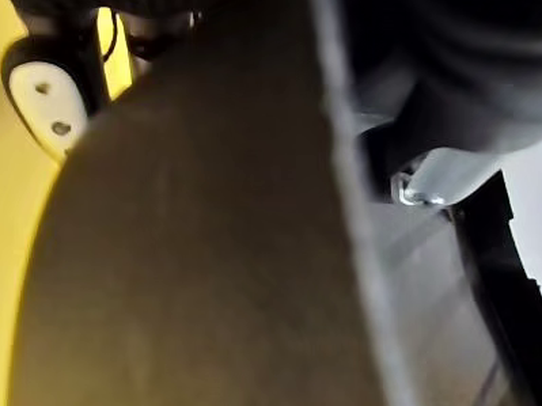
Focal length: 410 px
- What distance is the surface at (57, 243) from the camera at?
- 2.8 inches
- Distance of the housing @ (211, 357) from the lens?
- 1.9 inches
- Q: distance between the housing @ (211, 357) and the surface at (56, 266)?
- 1.5 inches
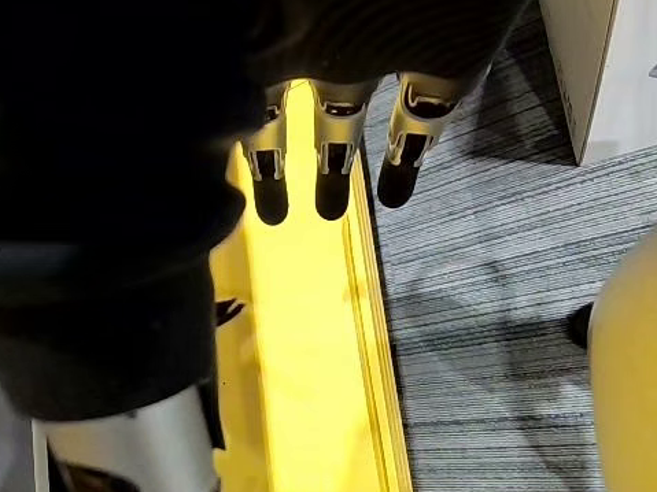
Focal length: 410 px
- What distance is the grey floor @ (484, 283) from the camera at?
- 22.0 inches
- Distance of the surface at (435, 246) from the lens?
- 23.4 inches
- Q: distance between the surface at (435, 246) and the grey floor @ (484, 283)?
- 3.3 inches
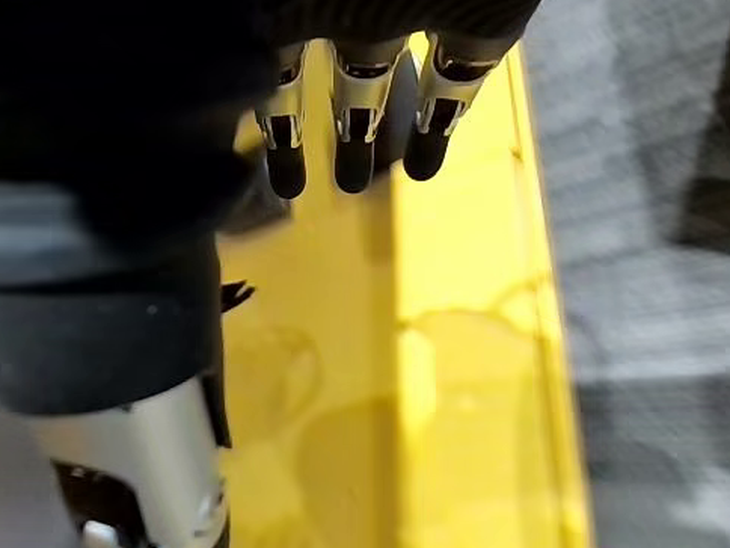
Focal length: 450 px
- What distance is the grey floor @ (671, 183) from the camera at?
- 20.9 inches
- Distance of the surface at (239, 159) from the lens?
- 2.4 inches
- Q: distance between the grey floor @ (671, 183) and the surface at (279, 317)?
- 18.1 inches
